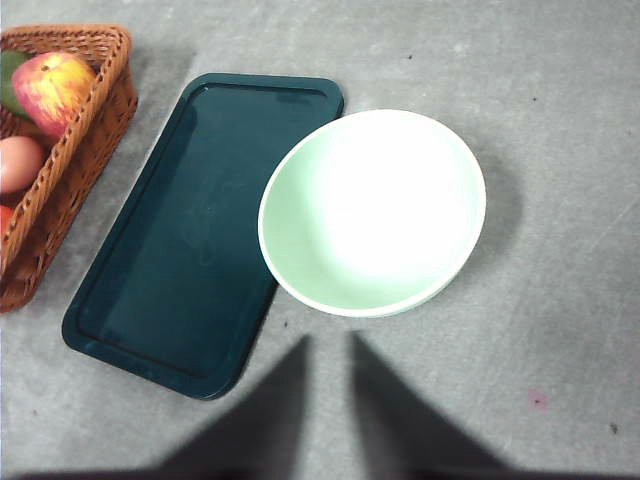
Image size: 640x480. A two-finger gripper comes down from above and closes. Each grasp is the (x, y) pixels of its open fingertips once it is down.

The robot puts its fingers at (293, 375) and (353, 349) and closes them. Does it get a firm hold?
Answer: No

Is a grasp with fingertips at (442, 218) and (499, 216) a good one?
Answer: Yes

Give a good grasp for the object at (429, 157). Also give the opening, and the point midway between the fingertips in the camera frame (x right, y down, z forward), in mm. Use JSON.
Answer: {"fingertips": [[265, 274], [317, 250]], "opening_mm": 38, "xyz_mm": [-25, 16, 300]}

